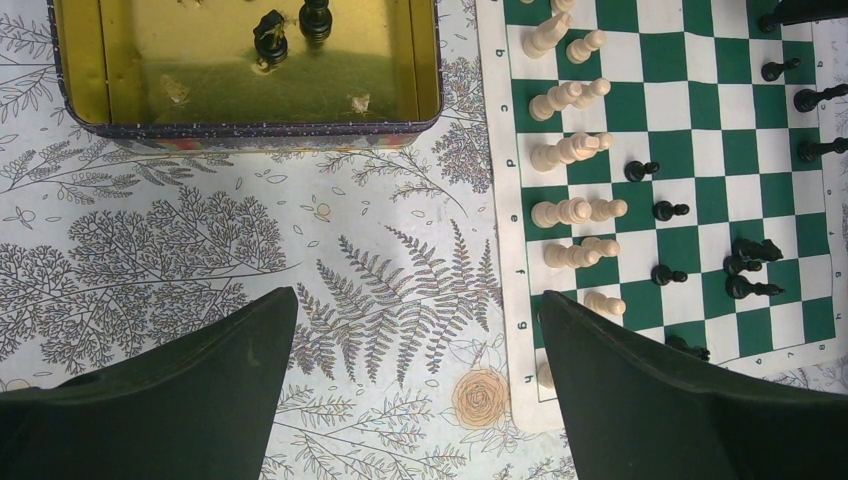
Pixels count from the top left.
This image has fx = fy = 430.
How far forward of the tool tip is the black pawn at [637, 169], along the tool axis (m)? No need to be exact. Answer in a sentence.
The fingertips would draw even with the black pawn at [637, 169] after a forward move of 0.16 metres.
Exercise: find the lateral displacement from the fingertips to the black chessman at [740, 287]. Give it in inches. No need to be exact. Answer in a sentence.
The arm's lateral step to align the jaws with the black chessman at [740, 287] is 10 inches to the right.
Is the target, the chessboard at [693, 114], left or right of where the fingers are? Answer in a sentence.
To line up with the chessboard at [693, 114], the gripper must shift right.
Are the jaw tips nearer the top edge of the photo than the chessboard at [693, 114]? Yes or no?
No.
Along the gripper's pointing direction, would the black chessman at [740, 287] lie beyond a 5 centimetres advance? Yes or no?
yes
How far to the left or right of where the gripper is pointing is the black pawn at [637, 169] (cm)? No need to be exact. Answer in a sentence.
The horizontal offset in the image from the tool tip to the black pawn at [637, 169] is 15 centimetres to the right.
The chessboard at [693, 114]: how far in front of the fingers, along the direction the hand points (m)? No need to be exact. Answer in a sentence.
In the gripper's forward direction, the gap from the tips to the chessboard at [693, 114] measures 0.21 metres.
